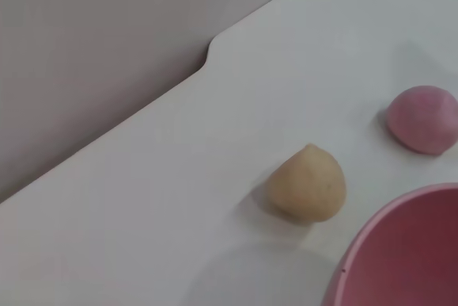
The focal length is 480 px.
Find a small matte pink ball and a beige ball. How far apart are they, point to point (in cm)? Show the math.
Small matte pink ball: pixel (422, 116), depth ≈ 42.4 cm
Beige ball: pixel (305, 187), depth ≈ 34.0 cm
Offset in the image plane ≈ 12.9 cm
Depth offset = 42.4 − 34.0 = 8.4 cm
Straight-line distance = √(offset in the image plane² + depth offset²) = √(12.9² + 8.4²) = 15.4 cm
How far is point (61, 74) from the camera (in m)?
0.357
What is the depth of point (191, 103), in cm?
44.6
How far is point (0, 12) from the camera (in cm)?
28.5
